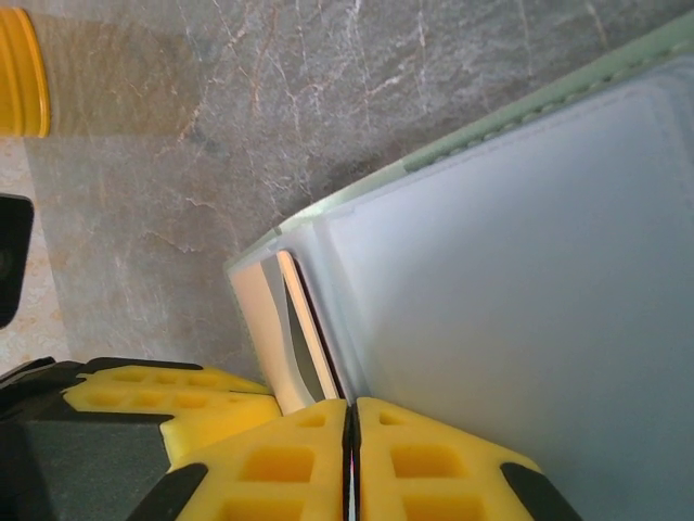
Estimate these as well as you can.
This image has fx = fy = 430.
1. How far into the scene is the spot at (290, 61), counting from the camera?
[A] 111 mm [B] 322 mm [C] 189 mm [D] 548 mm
A
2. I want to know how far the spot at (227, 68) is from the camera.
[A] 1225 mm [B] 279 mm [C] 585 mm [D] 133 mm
D
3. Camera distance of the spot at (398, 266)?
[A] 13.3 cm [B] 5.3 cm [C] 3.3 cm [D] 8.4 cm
D
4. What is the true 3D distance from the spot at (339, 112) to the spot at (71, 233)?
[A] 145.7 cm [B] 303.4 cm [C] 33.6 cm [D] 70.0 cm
C
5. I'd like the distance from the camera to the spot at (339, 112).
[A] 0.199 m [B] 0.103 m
B
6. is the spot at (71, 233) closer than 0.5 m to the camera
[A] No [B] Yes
B
